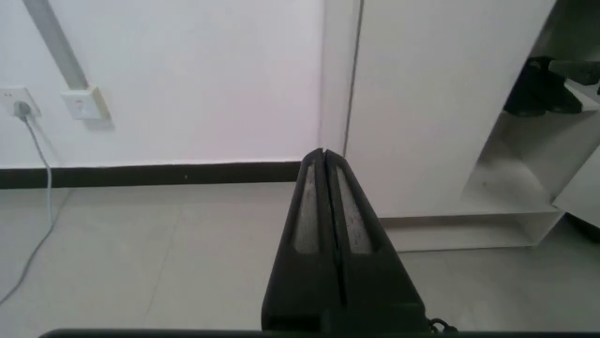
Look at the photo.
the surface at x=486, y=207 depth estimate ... 22.6 in
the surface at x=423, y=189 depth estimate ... 20.7 in
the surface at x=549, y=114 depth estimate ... 22.4 in
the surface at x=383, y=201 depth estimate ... 21.2 in
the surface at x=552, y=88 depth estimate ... 19.3 in
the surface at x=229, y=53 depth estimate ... 23.3 in
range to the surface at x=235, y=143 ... 28.2 in
